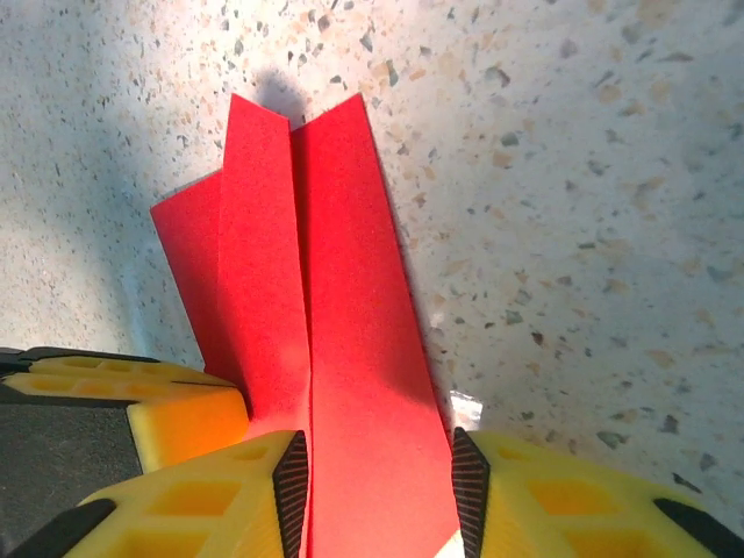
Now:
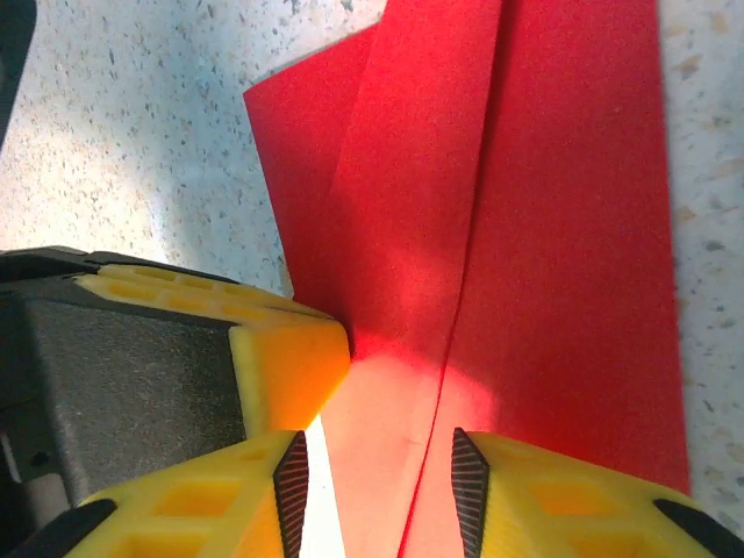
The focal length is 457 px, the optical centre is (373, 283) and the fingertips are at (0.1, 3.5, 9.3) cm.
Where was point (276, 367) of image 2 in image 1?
[175, 433]
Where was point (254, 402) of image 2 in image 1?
[152, 463]
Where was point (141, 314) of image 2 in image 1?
[53, 403]
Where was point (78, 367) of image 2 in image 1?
[2, 451]
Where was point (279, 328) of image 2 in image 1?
[178, 400]
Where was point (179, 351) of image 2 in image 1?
[86, 429]
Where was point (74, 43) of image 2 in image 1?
[27, 157]
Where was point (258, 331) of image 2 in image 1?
[156, 406]
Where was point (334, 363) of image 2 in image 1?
[234, 422]
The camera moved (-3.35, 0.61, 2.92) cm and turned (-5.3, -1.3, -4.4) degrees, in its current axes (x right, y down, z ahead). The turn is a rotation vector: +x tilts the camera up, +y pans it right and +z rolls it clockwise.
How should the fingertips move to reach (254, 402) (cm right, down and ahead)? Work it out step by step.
Match in image 1: (152, 463)
Lens distortion: small
Corrected for the turn = (152, 463) rotated by (5.3, 1.3, 4.4) degrees = (160, 398)
Disparity in x = 160 − 254 = -94 px
Pixels from centre = 160 − 373 = -213 px
Depth = (focal length × move right − pixels from centre × move ahead) / disparity = (457 × (-3.35) − (-213) × 2.92) / (-94) = (-1530.95 − (-621.96)) / (-94) = -908.99 / (-94) = 9.7 cm
Right of the camera = (x − centre x) × depth / focal length = (254 − 373) × 9.7 / 457 = -2.5 cm
Down from the camera = (y − centre y) × depth / focal length = (402 − 283) × 9.7 / 457 = 2.5 cm
Offset = (right, down, depth) − fingertips = (-2.5, 2.5, 9.7) − (0.1, 3.5, 9.3) = (-2.6, -1.0, 0.4) cm
Between the fingers? maybe
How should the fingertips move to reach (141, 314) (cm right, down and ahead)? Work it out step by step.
Match in image 1: (53, 403)
Lens distortion: small
Corrected for the turn = (53, 403) rotated by (5.3, 1.3, 4.4) degrees = (67, 334)
Disparity in x = 67 − 141 = -74 px
Pixels from centre = 67 − 373 = -306 px
Depth = (focal length × move right − pixels from centre × move ahead) / disparity = (457 × (-3.35) − (-306) × 2.92) / (-74) = (-1530.95 − (-893.52)) / (-74) = -637.43 / (-74) = 8.6 cm
Right of the camera = (x − centre x) × depth / focal length = (141 − 373) × 8.6 / 457 = -4.4 cm
Down from the camera = (y − centre y) × depth / focal length = (314 − 283) × 8.6 / 457 = 0.6 cm
Offset = (right, down, depth) − fingertips = (-4.4, 0.6, 8.6) − (0.1, 3.5, 9.3) = (-4.5, -2.9, -0.7) cm
Between the fingers? no
